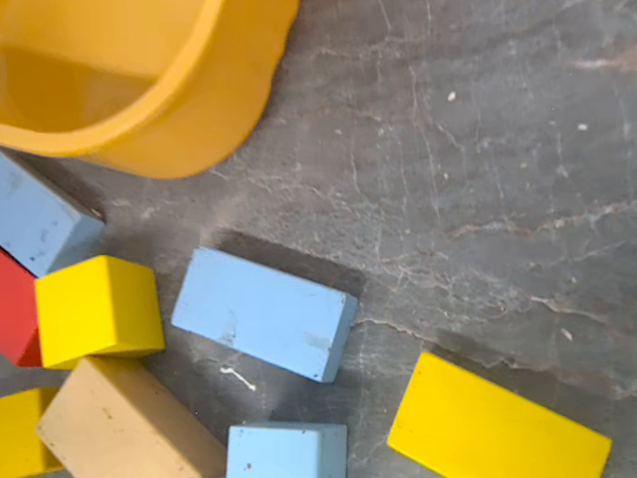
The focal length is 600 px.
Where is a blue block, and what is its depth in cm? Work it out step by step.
Location: (278, 317)
Edge pixels: (182, 287), (345, 341)
Size in pixels = √((345 − 182)² + (341 − 287)²) = 172 px
True size ≈ 6.2 cm
Depth = focal length × true size / size in pixels = 600 × 6.2 / 172 = 21.6 cm
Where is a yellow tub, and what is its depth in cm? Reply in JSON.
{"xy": [27, 18], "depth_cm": 27.2}
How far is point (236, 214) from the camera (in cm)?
23.1
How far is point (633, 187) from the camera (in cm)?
19.8
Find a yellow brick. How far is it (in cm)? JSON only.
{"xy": [475, 432], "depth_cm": 18.1}
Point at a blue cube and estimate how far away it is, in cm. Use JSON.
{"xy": [284, 459], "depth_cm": 17.8}
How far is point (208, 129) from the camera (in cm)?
20.2
